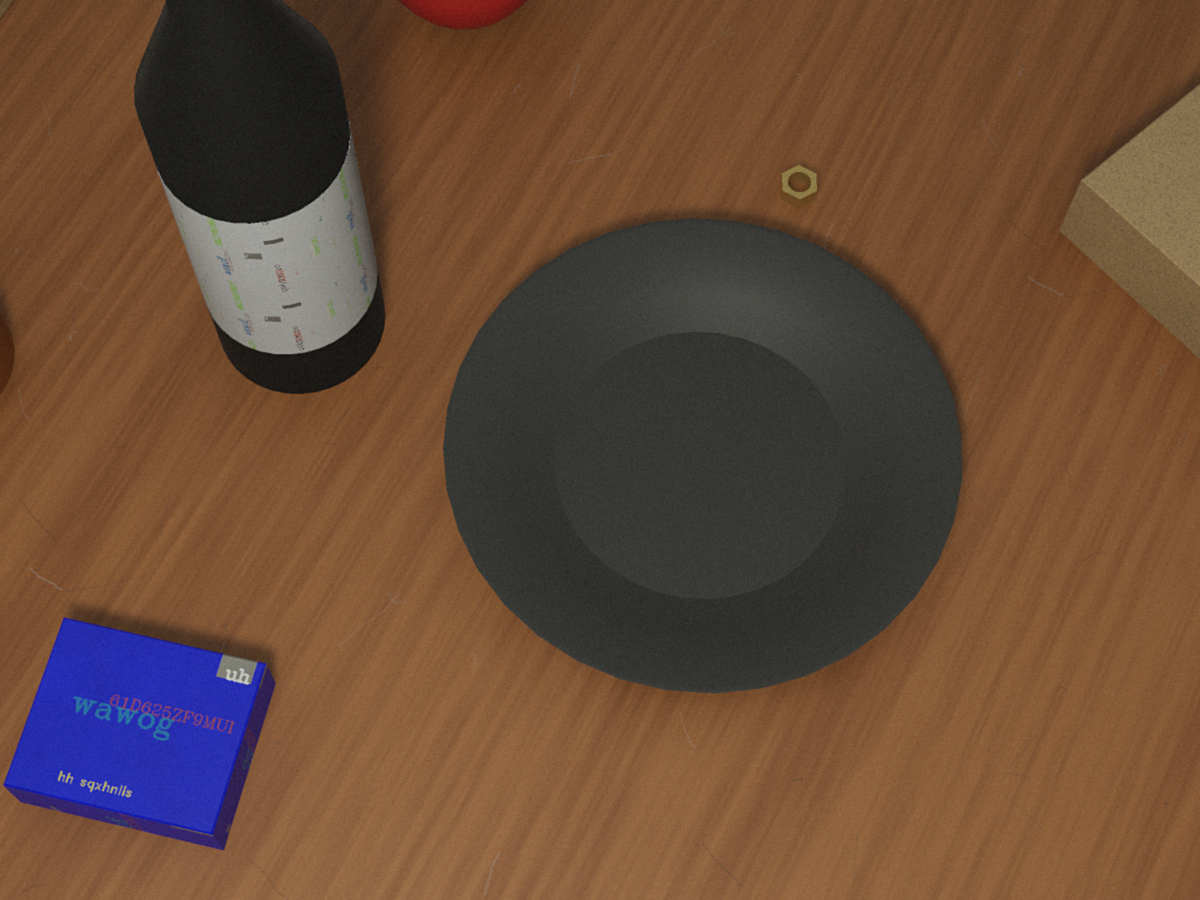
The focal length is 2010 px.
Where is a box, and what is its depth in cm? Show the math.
Location: (141, 733)
Edges: (32, 706), (252, 758)
Span in the image = sqrt((252 - 32)^2 + (758 - 706)^2) = 226 px
True span: about 9.0 cm
Distance = focal length * true span / span in the image = 2010 * 9.0 / 226 = 80.0 cm
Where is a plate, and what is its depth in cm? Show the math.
Location: (702, 455)
Edges: (444, 455), (961, 455)
Span in the image = 961 - 444 = 517 px
True span: about 22.2 cm
Distance = focal length * true span / span in the image = 2010 * 22.2 / 517 = 86.3 cm
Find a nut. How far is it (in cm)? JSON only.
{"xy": [798, 177], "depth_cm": 94.0}
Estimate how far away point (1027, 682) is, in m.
0.845
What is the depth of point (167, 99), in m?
0.714
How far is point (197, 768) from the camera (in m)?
0.799
